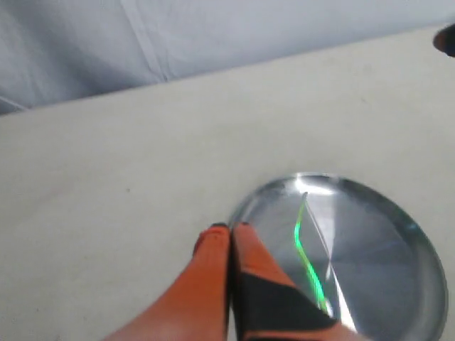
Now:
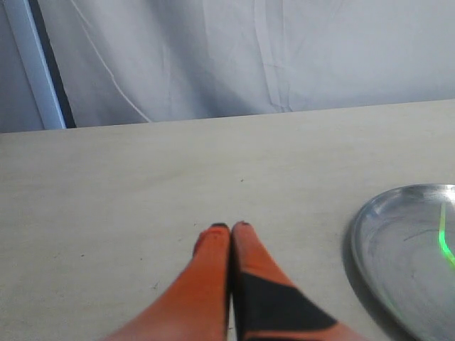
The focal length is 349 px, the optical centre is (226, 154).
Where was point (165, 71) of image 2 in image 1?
[19, 50]
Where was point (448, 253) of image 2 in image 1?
[299, 245]
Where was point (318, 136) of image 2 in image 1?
[201, 115]
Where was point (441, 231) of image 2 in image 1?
[297, 224]
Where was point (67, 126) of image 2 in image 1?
out of view
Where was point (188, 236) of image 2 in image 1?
[81, 272]
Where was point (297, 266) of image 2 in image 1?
hidden
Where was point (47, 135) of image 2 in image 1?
out of view
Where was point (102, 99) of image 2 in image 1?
out of view
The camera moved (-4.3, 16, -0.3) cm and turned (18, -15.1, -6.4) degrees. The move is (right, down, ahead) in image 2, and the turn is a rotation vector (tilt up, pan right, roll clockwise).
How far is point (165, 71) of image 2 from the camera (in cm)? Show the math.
Same point in image 1: (19, 50)
Lens distortion: small
With the camera's turn undone = (19, 50) rotated by (-18, 15.1, 6.4) degrees = (140, 153)
Disparity in y = 153 − 71 = 82 px
Pixels from centre = 153 − 154 = -1 px
Depth = (focal length × move down − pixels from centre × move ahead) ÷ disparity = (349 × 16 − (-1) × (-0.3)) ÷ 82 = (5584 − 0.3) ÷ 82 = 5583.7 ÷ 82 = 68.1 cm
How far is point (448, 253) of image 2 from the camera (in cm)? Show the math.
Same point in image 1: (299, 245)
Lens distortion: small
With the camera's turn undone = (299, 245) rotated by (-18, 15.1, 6.4) degrees = (404, 412)
Disparity in y = 412 − 253 = 159 px
Pixels from centre = 412 − 154 = 258 px
Depth = (focal length × move down − pixels from centre × move ahead) ÷ disparity = (349 × 16 − 258 × (-0.3)) ÷ 159 = (5584 − (-77.4)) ÷ 159 = 5661.4 ÷ 159 = 35.6 cm
